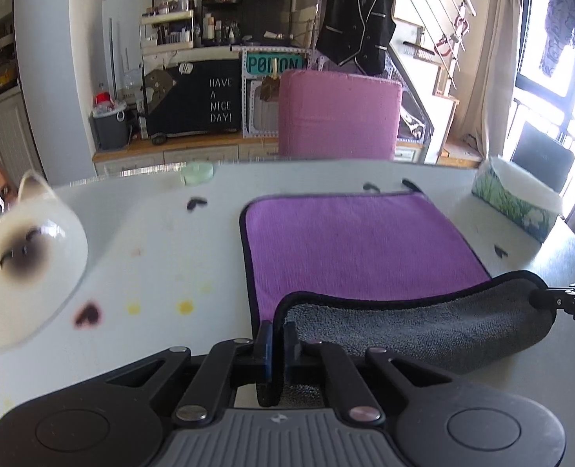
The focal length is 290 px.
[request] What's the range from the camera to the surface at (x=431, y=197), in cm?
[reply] 44.0 cm from the camera.
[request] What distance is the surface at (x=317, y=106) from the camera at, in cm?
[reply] Around 150.1 cm.
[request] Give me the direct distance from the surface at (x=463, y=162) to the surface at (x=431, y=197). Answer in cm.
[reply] I get 229.1 cm.
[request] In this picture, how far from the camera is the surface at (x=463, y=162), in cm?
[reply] It's about 221.3 cm away.
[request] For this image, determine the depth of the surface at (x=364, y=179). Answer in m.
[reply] Its depth is about 0.457 m.
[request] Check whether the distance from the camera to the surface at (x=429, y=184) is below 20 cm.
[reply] no
